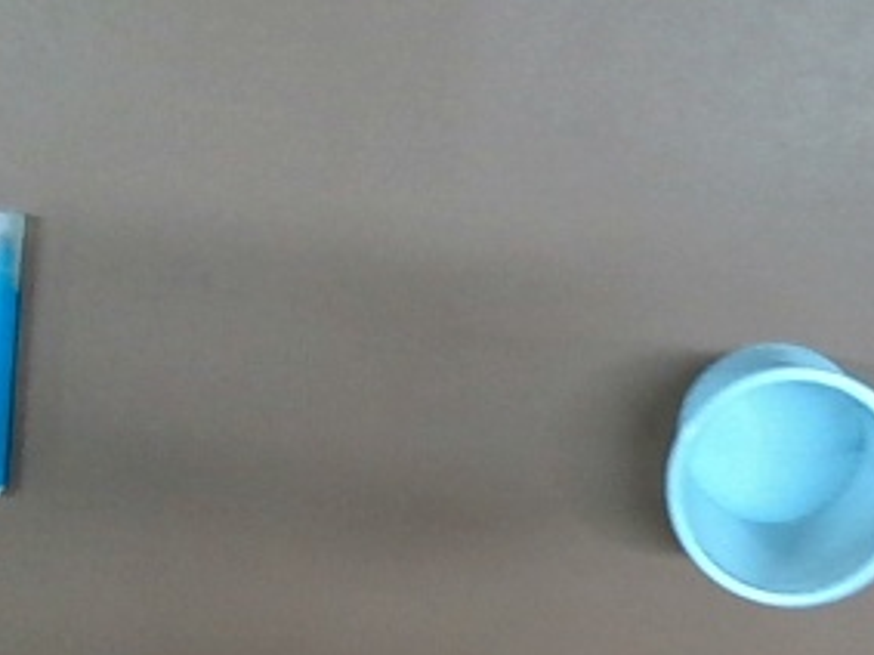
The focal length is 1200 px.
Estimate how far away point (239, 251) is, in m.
0.521
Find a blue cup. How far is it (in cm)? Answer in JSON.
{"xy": [795, 468], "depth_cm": 51.9}
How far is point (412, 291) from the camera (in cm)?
52.0
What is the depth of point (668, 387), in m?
0.523
